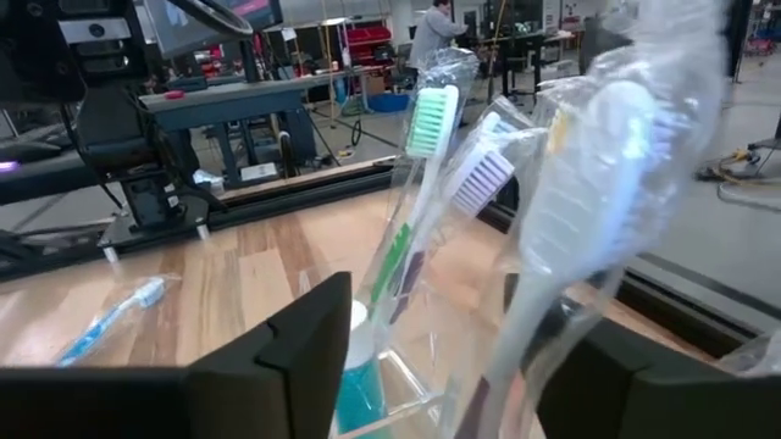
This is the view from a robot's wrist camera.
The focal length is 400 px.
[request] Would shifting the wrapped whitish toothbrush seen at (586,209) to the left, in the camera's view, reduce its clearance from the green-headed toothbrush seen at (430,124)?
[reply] Yes
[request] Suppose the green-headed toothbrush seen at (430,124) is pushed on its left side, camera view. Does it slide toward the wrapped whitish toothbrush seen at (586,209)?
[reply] Yes
